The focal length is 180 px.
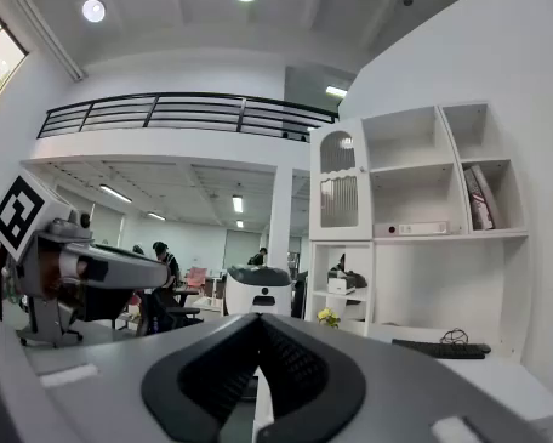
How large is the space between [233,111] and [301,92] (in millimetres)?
1860

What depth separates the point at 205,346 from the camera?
0.065 meters

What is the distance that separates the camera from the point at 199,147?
2.207 meters

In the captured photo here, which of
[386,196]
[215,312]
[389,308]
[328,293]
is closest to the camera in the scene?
[328,293]

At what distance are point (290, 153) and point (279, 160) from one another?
18.3 cm

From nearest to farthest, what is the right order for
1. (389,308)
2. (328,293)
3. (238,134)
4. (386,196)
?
(328,293), (386,196), (389,308), (238,134)

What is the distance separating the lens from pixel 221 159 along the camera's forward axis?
2.224 m

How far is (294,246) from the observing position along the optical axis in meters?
5.352

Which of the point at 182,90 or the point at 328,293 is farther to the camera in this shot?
the point at 182,90

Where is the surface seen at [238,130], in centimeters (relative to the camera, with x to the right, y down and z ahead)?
(-54.0, -133.3, 248.3)

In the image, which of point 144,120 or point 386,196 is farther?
point 144,120

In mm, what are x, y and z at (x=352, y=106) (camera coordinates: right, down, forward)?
(1084, -1613, 2273)

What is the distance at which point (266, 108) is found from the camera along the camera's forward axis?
2.665 metres

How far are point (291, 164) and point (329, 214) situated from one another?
161.7cm

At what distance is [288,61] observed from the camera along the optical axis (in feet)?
9.295

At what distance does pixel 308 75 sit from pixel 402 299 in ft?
12.976

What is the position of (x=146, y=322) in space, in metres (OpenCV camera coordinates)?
(-0.970, 0.761, 1.071)

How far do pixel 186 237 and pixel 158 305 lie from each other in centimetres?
518.1

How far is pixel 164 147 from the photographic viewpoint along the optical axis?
2153mm

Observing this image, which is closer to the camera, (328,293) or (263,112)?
(328,293)

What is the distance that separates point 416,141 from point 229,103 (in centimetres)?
268.9

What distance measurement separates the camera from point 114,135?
2.084 metres

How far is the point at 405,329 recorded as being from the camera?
2.384 ft
